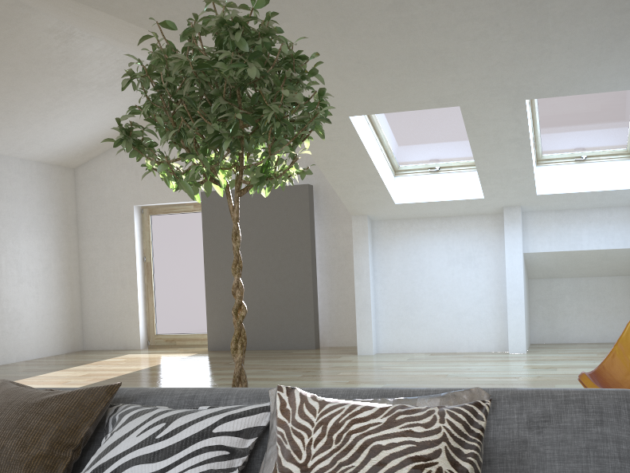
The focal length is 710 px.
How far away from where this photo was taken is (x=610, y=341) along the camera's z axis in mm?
8549

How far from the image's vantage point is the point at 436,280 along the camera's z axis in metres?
8.51

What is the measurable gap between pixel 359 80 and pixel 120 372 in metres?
4.38

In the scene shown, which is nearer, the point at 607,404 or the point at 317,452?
the point at 317,452

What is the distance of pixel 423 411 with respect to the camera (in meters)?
1.65

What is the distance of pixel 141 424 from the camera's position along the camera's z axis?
199 cm

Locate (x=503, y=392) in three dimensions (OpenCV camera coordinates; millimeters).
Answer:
(520, 429, 1891)

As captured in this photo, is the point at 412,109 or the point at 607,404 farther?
the point at 412,109

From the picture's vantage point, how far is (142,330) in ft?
36.0

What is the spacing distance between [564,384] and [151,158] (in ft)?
14.5

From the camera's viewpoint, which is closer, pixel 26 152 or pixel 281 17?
pixel 281 17

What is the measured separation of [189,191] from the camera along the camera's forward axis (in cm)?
250

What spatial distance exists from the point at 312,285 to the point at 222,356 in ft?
4.94

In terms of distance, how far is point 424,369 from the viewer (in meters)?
7.09

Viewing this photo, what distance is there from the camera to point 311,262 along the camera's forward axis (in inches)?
380

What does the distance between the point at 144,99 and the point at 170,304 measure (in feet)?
9.91

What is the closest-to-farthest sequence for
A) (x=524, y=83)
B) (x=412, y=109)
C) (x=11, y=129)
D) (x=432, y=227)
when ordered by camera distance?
(x=524, y=83) < (x=412, y=109) < (x=432, y=227) < (x=11, y=129)

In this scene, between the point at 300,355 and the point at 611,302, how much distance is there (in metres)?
4.00

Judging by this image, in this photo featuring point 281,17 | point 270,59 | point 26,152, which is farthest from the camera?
point 26,152

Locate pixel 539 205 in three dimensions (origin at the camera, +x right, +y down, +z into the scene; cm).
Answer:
(259, -37, 798)

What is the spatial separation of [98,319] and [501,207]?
6430 mm

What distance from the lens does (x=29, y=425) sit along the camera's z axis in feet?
6.91

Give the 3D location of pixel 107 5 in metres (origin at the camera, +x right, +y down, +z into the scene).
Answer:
(-1.56, -1.74, 5.72)
